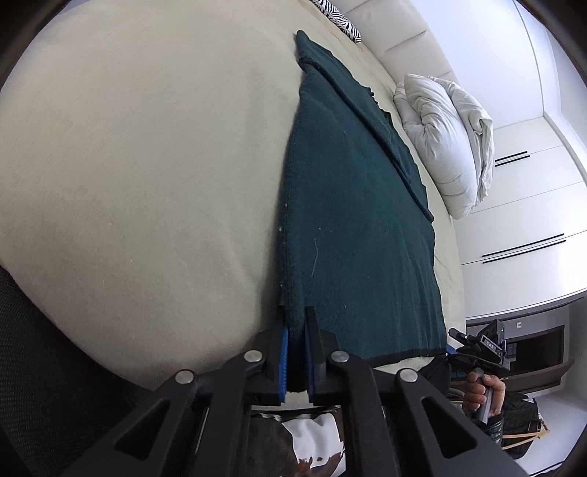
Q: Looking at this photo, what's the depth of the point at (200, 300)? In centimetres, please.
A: Around 9.3 cm.
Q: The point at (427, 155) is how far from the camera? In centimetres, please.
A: The camera is 68.4 cm from the point at (427, 155).
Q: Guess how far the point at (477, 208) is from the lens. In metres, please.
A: 1.538 m from the camera.
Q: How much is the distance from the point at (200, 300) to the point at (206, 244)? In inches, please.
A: ~1.0 in
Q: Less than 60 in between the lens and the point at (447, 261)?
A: Yes
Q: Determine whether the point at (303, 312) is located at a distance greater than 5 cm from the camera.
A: Yes
